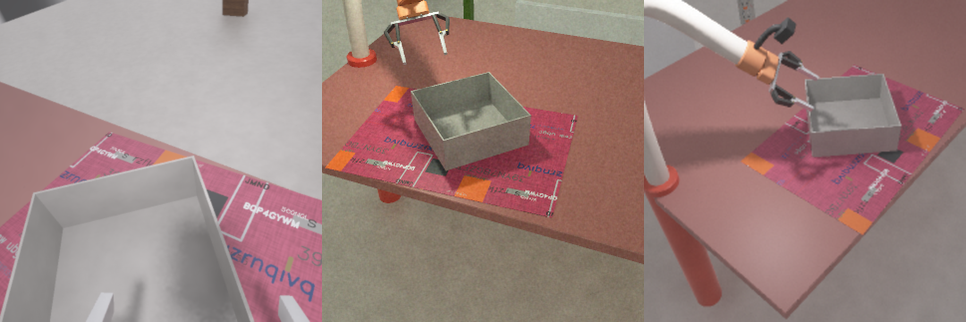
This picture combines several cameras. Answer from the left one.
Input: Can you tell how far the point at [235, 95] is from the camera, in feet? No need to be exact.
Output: approximately 6ft
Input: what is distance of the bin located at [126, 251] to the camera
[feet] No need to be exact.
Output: approximately 1ft
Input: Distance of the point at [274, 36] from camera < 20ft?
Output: yep
